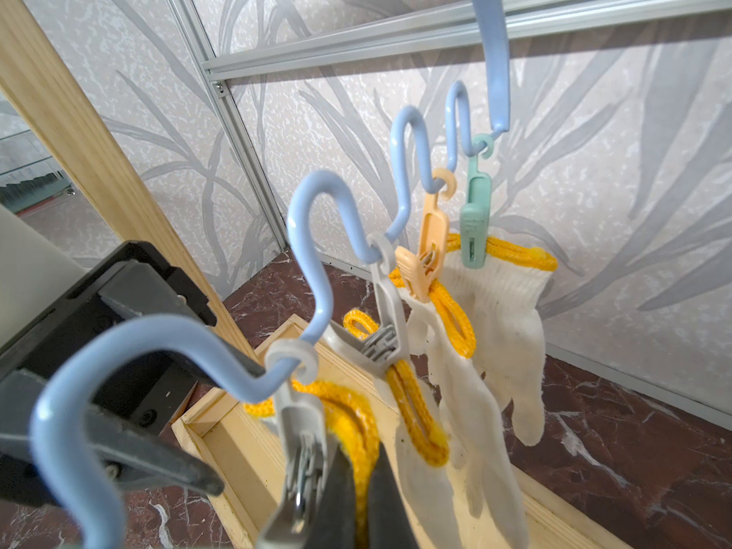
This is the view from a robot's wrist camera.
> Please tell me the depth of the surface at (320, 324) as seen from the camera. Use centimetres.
8.2 centimetres.
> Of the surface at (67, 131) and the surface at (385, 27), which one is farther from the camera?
The surface at (385, 27).
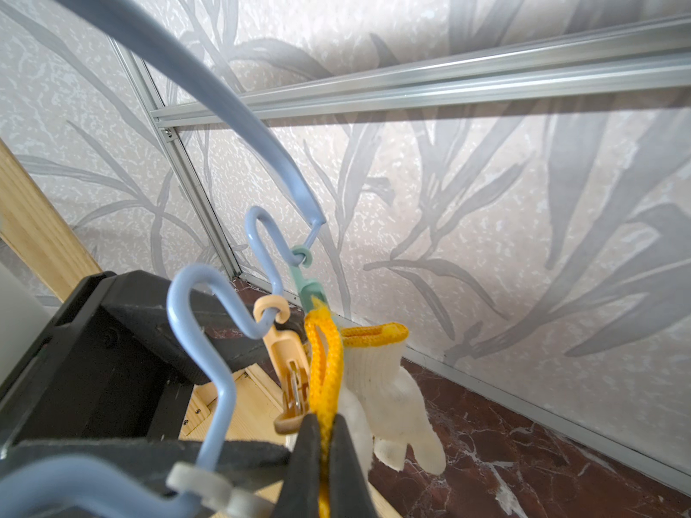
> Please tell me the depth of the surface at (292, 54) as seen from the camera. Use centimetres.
35.6 centimetres.
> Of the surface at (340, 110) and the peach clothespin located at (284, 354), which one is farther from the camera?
The surface at (340, 110).
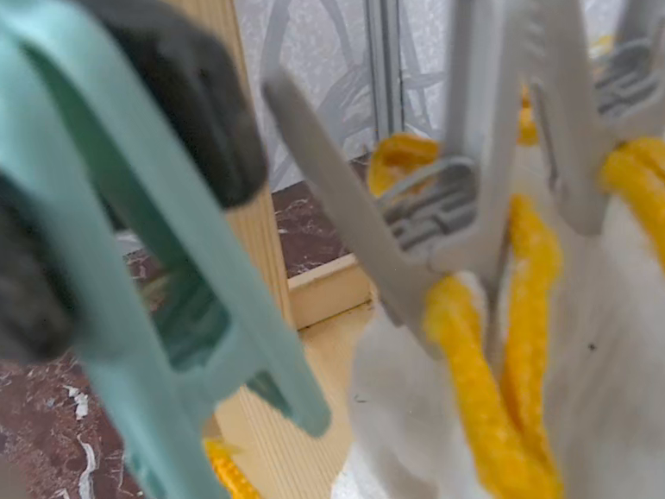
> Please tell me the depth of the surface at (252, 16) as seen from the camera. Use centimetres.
72.8 centimetres.
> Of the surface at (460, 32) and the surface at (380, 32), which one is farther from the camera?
The surface at (380, 32).
